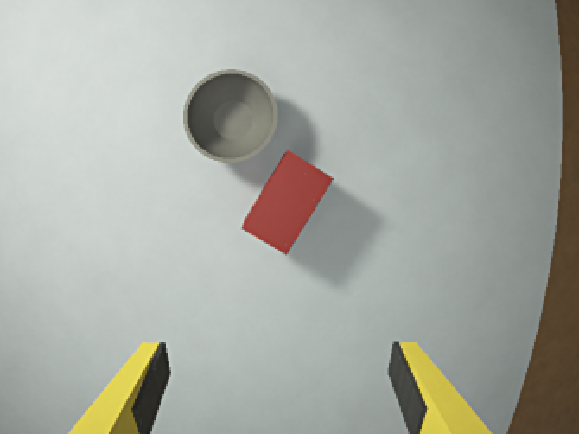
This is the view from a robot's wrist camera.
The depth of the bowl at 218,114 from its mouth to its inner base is 0.034 metres.
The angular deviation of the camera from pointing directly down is 8 deg.
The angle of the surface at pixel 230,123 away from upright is 90 deg.
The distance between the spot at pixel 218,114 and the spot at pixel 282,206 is 0.116 metres.
